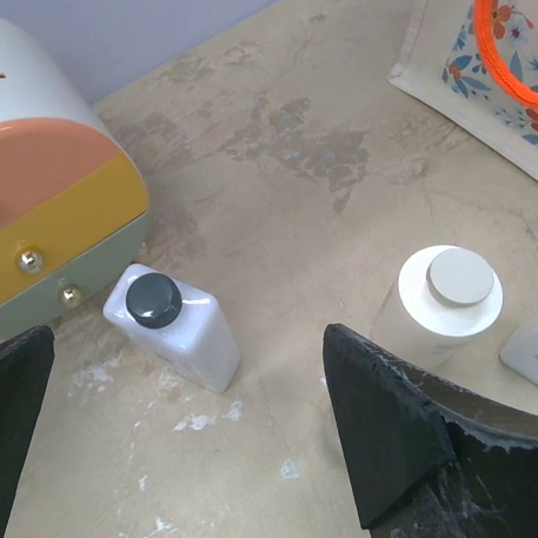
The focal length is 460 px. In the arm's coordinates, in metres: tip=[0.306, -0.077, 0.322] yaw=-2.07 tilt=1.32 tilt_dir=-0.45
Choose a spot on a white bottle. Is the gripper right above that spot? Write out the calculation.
White bottle: pixel (175, 320)
Going straight down, the gripper lands at: (258, 442)
Error right in the picture ≈ -0.039 m
Error up in the picture ≈ 0.059 m
Picture right, in the arm's axes = (cos(yaw), sin(yaw)) = (cos(-2.07), sin(-2.07)) = (-0.479, -0.878)
Picture up, in the arm's axes = (-sin(yaw), cos(yaw)) = (0.878, -0.479)
Move = error right · picture right + error up · picture up = -0.039 · (-0.479, -0.878) + 0.059 · (0.878, -0.479) = (0.070, 0.006) m
Goal = tip + move = (0.306, -0.077) + (0.070, 0.006) = (0.376, -0.071) m
Length of the move = √(0.070² + 0.006²) = 0.070 m
Lined up (within 0.02 m)? 0.070 ≥ 0.02, so no
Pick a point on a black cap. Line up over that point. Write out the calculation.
Black cap: pixel (154, 297)
Going straight down, the gripper lands at: (258, 442)
Error right in the picture ≈ -0.049 m
Error up in the picture ≈ 0.070 m
Picture right, in the arm's axes = (cos(yaw), sin(yaw)) = (cos(-2.07), sin(-2.07)) = (-0.479, -0.878)
Picture up, in the arm's axes = (-sin(yaw), cos(yaw)) = (0.878, -0.479)
Move = error right · picture right + error up · picture up = -0.049 · (-0.479, -0.878) + 0.070 · (0.878, -0.479) = (0.085, 0.009) m
Goal = tip + move = (0.306, -0.077) + (0.085, 0.009) = (0.391, -0.068) m
Length of the move = √(0.085² + 0.009²) = 0.085 m
Already lined up (within 0.02 m)? 0.085 ≥ 0.02, so no
